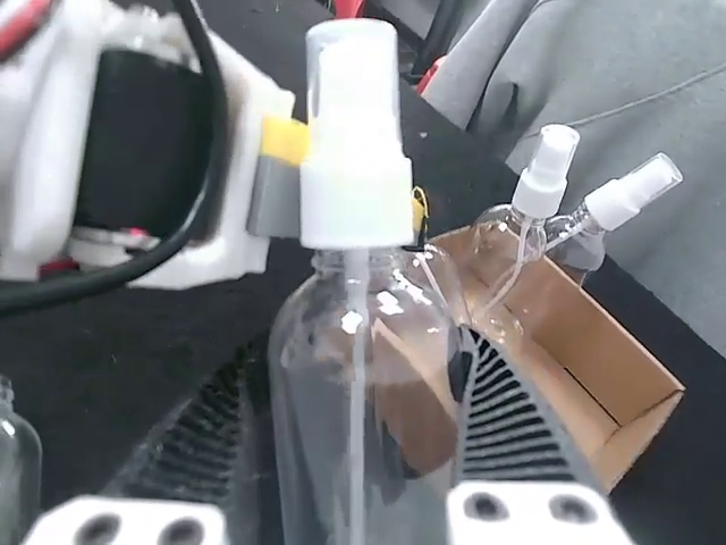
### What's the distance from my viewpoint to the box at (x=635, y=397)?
0.315 m

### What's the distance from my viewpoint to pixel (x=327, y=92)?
0.104 m

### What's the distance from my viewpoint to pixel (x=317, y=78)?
0.106 m

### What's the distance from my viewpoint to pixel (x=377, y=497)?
0.108 m

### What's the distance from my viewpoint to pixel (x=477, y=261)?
0.301 m

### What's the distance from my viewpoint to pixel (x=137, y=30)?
0.093 m

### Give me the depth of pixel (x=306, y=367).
0.105 m

